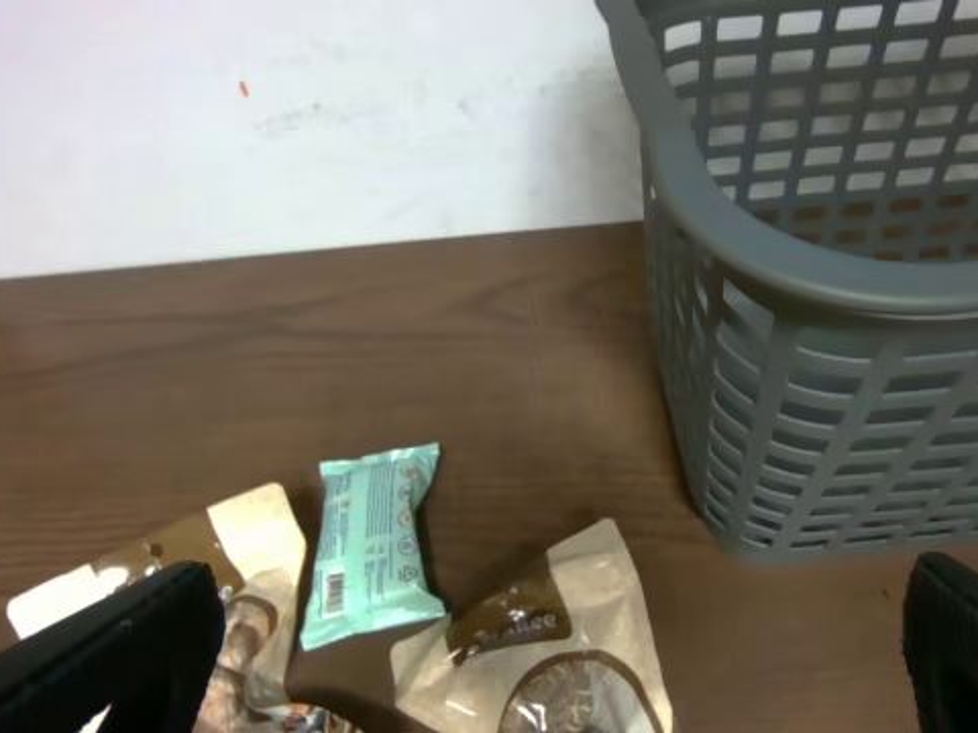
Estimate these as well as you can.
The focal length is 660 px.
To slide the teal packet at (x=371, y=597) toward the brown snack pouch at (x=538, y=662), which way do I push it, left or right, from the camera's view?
Right.

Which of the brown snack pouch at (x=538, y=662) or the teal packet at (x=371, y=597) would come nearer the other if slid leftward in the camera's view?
The brown snack pouch.

